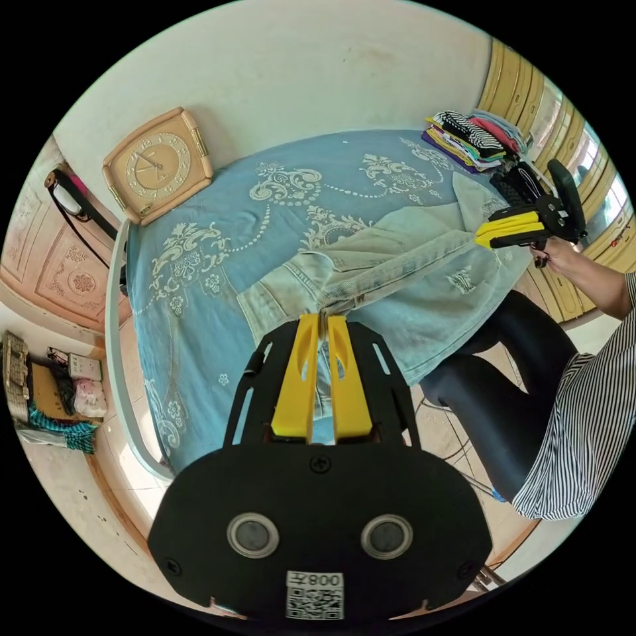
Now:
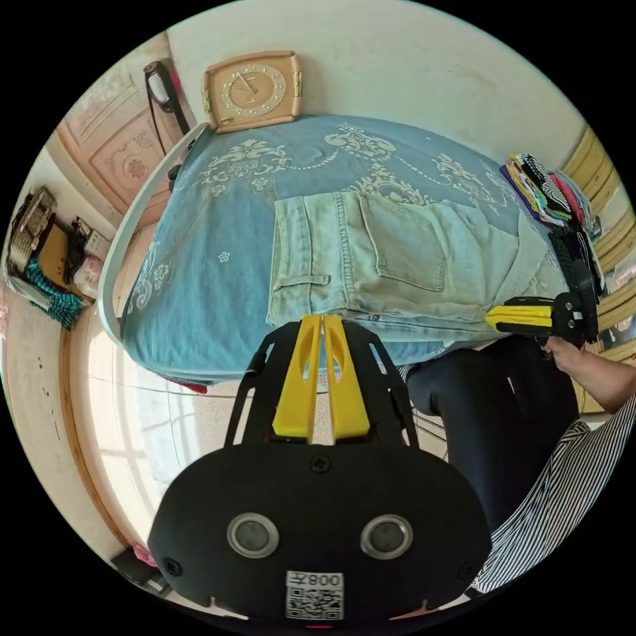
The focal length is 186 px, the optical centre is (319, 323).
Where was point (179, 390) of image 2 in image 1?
hidden
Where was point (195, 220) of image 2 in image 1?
[174, 347]
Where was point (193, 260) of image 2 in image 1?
[197, 391]
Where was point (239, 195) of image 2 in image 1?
[200, 304]
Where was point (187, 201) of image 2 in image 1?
[153, 325]
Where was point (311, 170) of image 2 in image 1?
[253, 246]
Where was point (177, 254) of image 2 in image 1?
[178, 388]
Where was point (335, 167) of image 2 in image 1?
[274, 231]
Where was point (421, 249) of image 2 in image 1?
[388, 298]
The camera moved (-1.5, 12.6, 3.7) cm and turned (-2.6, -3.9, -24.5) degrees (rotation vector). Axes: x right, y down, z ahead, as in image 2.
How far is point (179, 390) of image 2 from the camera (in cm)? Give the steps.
Match in image 1: hidden, so can't triangulate
Depth by eye ≈ 71.3 cm
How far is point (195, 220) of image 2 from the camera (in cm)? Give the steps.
Match in image 1: (174, 347)
Lens distortion: too large to triangulate
Depth by eye ≈ 30.8 cm
